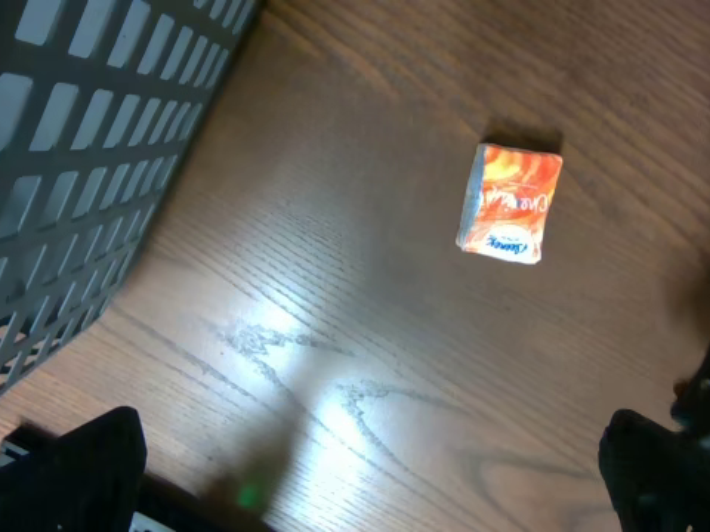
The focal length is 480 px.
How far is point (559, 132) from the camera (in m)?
0.333
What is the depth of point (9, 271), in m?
0.198
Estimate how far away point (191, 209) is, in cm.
36.4
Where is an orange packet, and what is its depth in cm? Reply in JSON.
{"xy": [515, 175], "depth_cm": 31.4}
